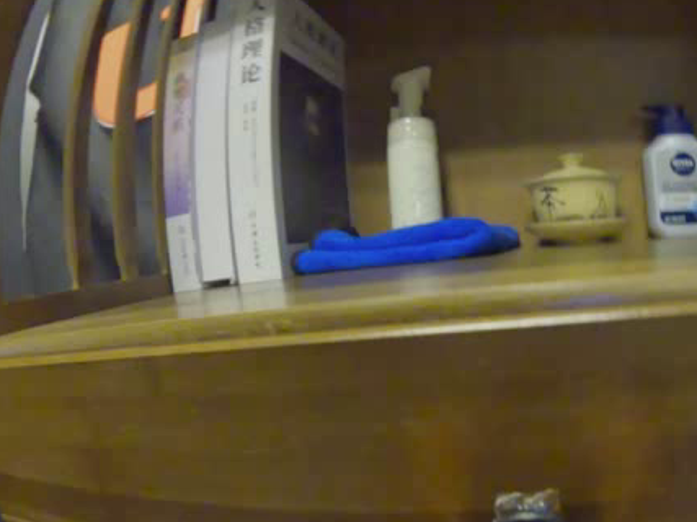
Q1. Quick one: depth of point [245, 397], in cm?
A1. 15.0 cm

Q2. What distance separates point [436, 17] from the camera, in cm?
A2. 46.8 cm

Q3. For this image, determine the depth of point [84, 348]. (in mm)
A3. 176 mm

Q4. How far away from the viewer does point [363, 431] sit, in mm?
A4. 139 mm

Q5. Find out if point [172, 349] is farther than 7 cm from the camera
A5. Yes

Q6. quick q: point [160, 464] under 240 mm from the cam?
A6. Yes

